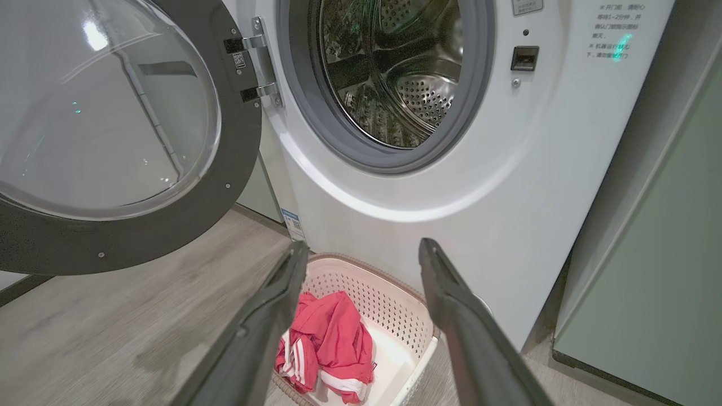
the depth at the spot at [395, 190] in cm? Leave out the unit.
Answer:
46.8
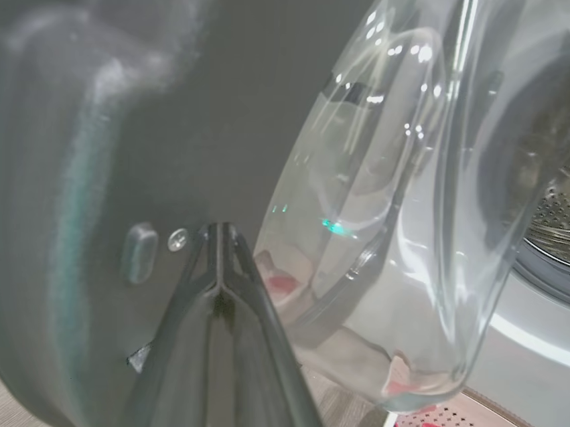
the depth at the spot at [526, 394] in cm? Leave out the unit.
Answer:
53.3
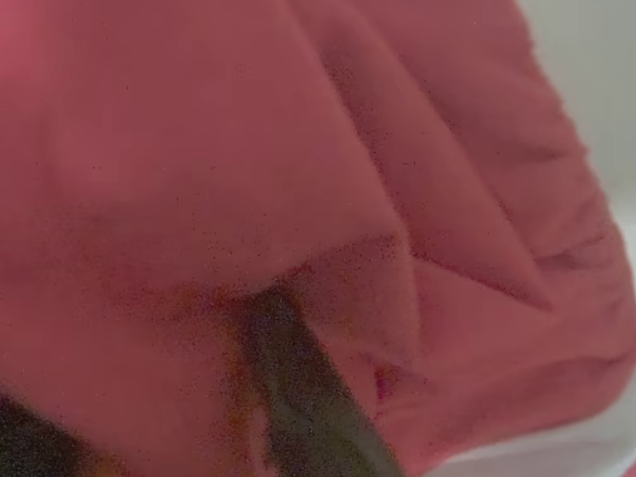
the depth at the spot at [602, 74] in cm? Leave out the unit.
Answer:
16.5
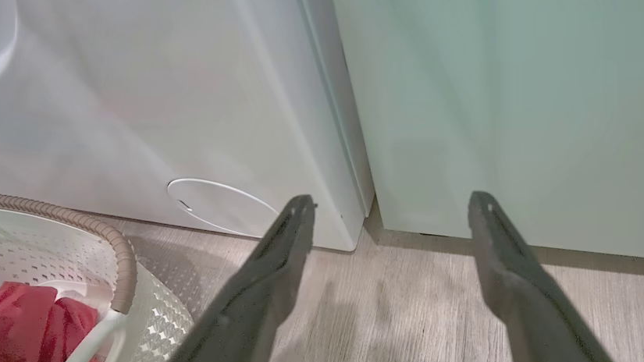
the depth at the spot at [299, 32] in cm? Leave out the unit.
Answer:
18.5
